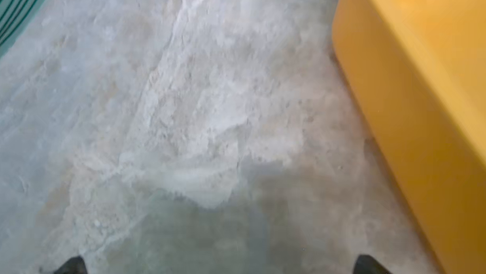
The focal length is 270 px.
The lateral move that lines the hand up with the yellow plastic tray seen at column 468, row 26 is 18.0 cm to the right.
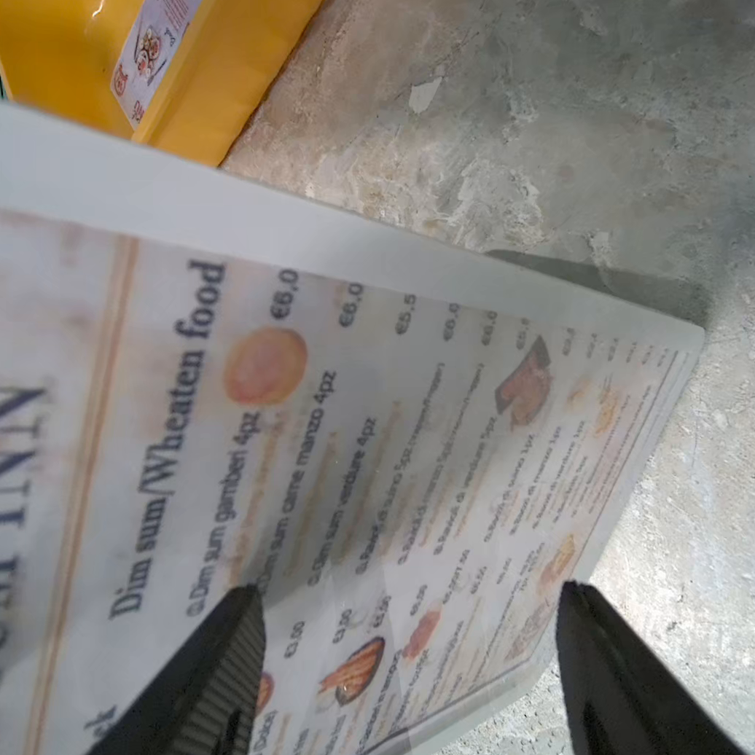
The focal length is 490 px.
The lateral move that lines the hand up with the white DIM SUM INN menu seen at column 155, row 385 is 4.0 cm to the left.
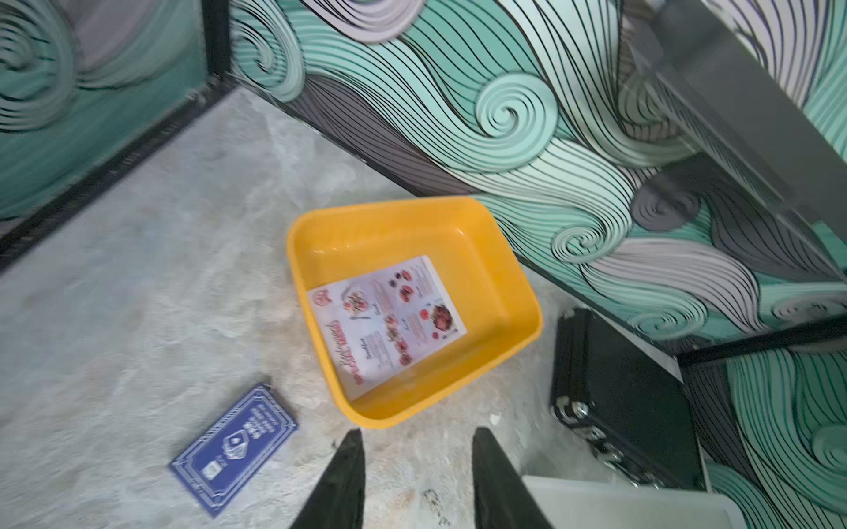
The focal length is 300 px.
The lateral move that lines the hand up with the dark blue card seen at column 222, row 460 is 18.1 cm to the left.
